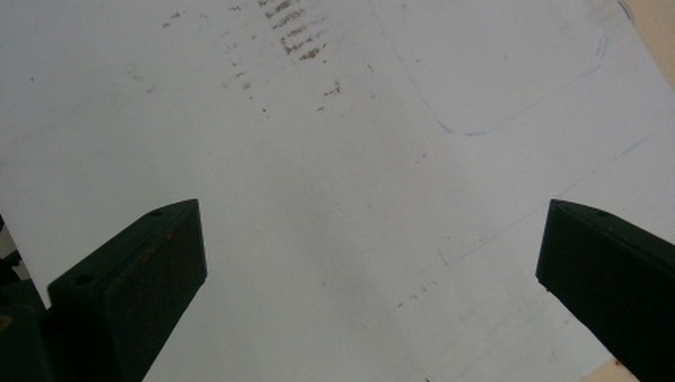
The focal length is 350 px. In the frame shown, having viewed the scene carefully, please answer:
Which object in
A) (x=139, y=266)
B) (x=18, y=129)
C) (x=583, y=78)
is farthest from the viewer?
(x=583, y=78)

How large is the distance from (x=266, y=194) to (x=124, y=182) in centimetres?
9.8

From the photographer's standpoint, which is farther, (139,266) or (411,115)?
(411,115)

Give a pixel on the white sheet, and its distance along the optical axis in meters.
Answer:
(343, 159), 0.257 meters

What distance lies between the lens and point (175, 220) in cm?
8.0

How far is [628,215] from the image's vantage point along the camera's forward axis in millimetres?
277

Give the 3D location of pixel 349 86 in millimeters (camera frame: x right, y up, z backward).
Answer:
(10, 80, -265)

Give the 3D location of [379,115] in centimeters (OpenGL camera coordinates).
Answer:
(3.3, 5.8, -26.5)

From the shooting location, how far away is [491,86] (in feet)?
0.914

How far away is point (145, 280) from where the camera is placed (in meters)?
0.067

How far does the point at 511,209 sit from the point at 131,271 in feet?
0.876

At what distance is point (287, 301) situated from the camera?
240 millimetres

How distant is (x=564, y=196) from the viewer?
0.894 feet

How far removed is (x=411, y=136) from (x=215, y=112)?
0.147 metres

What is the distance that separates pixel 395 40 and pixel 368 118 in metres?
0.069

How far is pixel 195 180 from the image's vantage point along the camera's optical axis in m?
0.244

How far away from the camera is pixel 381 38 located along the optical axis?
0.274 m

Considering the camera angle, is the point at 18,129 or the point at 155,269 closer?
the point at 155,269
